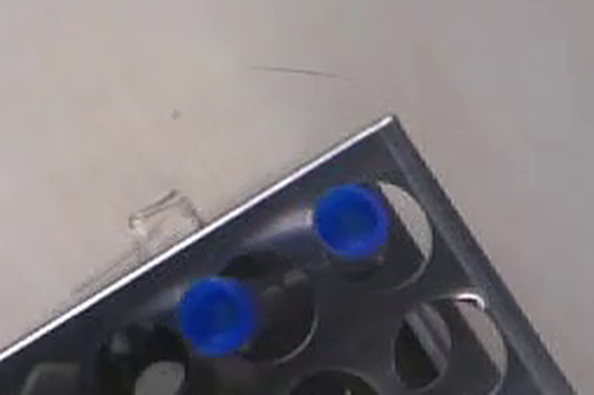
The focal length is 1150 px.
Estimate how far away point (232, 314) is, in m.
0.194
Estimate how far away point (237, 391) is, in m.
0.108
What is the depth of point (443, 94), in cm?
31.6
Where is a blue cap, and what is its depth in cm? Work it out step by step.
Pixel: (213, 316)
Edge pixels: (188, 338), (248, 293)
Span in the image = sqrt((248 - 188)**2 + (338 - 293)**2) = 75 px
True span ~ 1.3 cm
Depth = focal length * true span / span in the image = 1150 * 1.3 / 75 = 19.9 cm
